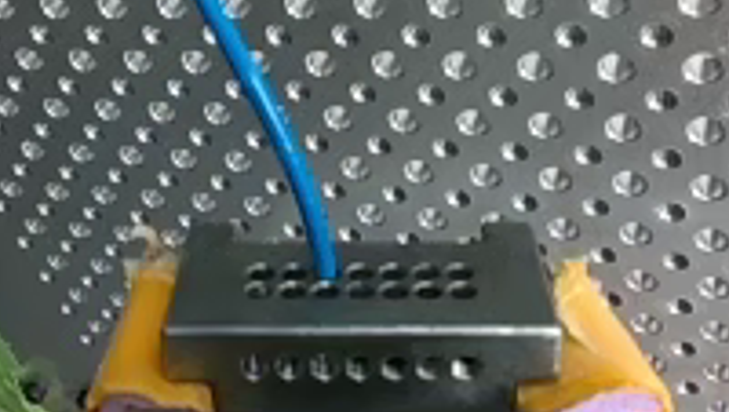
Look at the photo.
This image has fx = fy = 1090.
Prompt: Measure the spot at column 78, row 286 to the spot at column 71, row 45, straight line. In meters, please. Digits only.
Response: 0.132

Prompt: Depth to the spot at column 118, row 249, please. In meters, please. Digits only.
Response: 0.405

Prompt: I'd like to know which is nearer the camera: the spot at column 705, row 373 or the spot at column 380, row 89.
Response: spot at column 380, row 89

Prompt: the spot at column 78, row 286 further than 0.3 m from cam
Return a boolean.
Response: True

Prompt: Depth of the spot at column 71, row 45 from the viewer (meters)? Digits only.
Response: 0.327

Prompt: How far into the scene is the spot at column 122, row 187, counting from the camera (meters)? Digits only.
Response: 0.372

Prompt: The spot at column 690, row 52 is how far from the camera (meters)? Digits only.
Response: 0.260

